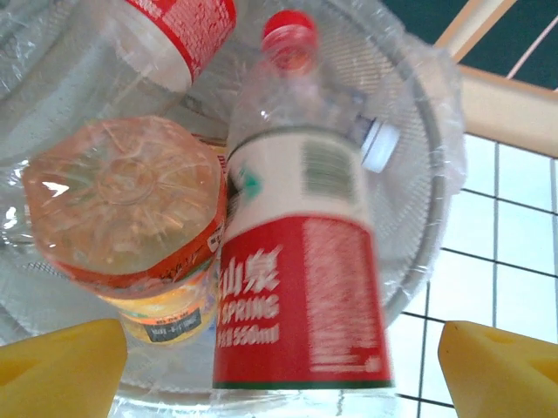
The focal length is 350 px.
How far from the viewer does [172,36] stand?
0.503 feet

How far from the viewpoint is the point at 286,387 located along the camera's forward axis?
94 mm

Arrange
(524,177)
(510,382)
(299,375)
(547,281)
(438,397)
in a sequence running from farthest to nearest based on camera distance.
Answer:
(524,177) > (547,281) > (438,397) > (299,375) > (510,382)

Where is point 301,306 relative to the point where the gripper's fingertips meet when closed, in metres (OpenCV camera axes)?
(0.006, -0.006, 0.008)

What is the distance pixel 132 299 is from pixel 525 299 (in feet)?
1.827

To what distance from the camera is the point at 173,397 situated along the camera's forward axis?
0.476 feet

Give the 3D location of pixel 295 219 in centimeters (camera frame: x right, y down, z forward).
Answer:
(0.6, 0.3, 11.3)

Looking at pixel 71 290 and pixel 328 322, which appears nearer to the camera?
pixel 328 322

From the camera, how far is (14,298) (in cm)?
14.9

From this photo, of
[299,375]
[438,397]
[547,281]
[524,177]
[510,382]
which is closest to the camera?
[510,382]

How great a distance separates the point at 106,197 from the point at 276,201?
0.175 ft

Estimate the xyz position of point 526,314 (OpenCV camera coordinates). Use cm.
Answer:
(34.9, 14.6, 47.9)

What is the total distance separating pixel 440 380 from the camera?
0.437 m

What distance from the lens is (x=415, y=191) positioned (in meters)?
0.200

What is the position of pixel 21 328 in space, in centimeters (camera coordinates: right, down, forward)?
(-10.8, 5.0, 14.5)

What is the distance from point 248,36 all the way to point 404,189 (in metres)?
0.146

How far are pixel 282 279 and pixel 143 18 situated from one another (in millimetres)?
131

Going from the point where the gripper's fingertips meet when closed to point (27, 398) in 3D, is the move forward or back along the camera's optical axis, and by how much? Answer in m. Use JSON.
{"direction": "back", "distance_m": 0.034}

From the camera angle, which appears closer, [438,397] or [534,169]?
[438,397]

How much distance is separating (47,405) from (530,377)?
9.0cm

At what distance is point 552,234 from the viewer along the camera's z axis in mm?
521

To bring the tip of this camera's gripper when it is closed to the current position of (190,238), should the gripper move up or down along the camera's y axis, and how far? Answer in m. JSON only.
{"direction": "up", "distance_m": 0.026}

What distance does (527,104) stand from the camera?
482mm

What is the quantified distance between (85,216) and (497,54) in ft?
1.611

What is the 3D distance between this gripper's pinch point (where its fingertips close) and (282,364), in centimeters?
1.0

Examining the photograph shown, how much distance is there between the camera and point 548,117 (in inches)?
19.59

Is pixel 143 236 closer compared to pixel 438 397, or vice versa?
pixel 143 236
